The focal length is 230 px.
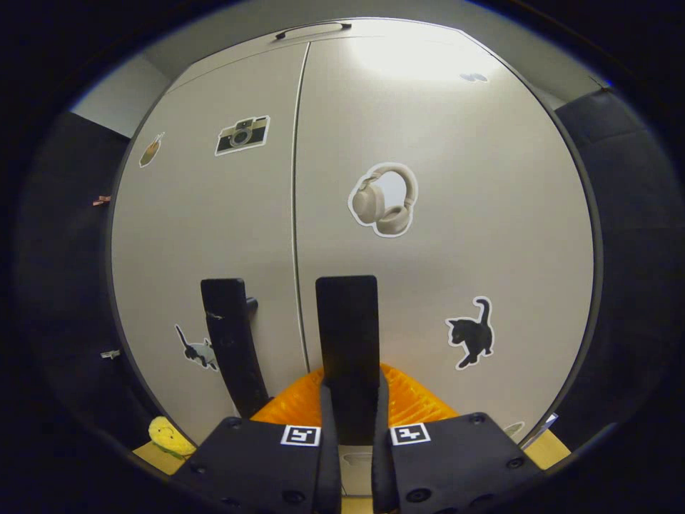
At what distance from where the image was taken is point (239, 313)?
0.11 m

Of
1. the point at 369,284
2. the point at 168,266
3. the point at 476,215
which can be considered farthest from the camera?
the point at 168,266

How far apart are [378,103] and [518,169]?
121 mm

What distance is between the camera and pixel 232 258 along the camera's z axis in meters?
0.15

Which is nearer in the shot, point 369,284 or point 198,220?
point 369,284

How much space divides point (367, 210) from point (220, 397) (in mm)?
219

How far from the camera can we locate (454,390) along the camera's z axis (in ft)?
0.41

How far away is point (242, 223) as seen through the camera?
5.72 inches

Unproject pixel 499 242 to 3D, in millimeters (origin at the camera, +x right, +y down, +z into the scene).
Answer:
(103, -12, 124)

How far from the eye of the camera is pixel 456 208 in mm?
128

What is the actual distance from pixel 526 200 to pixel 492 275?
72 mm

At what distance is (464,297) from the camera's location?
4.98 inches

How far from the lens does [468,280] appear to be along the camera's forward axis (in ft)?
0.41

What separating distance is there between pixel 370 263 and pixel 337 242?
2.4 centimetres

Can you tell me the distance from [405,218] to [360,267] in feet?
0.14

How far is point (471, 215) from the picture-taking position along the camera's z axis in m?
0.13

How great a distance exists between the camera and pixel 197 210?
0.15 m

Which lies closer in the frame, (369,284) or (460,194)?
(369,284)

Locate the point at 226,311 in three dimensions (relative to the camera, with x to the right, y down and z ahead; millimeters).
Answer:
(-61, 32, 106)

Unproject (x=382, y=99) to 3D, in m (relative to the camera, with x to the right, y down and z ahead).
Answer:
(0.029, -0.139, 0.136)

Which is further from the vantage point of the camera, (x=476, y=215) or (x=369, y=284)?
(x=476, y=215)

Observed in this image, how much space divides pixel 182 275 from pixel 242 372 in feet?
0.34

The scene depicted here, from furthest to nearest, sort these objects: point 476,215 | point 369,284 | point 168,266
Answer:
point 168,266, point 476,215, point 369,284
